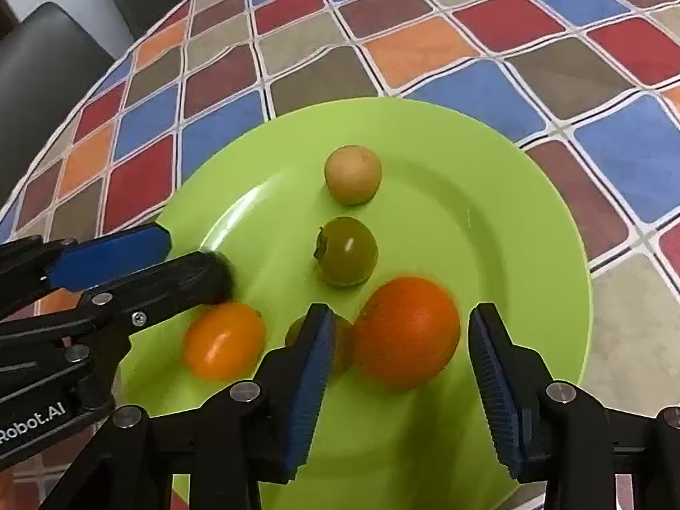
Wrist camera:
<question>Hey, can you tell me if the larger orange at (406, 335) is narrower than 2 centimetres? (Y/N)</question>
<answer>N</answer>
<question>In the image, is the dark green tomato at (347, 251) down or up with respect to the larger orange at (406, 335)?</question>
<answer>up</answer>
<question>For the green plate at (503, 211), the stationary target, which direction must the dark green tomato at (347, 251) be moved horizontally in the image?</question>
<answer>right</answer>
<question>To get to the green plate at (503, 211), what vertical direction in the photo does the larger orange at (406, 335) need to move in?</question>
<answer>up</answer>
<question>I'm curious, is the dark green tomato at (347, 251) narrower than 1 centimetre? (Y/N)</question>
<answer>N</answer>
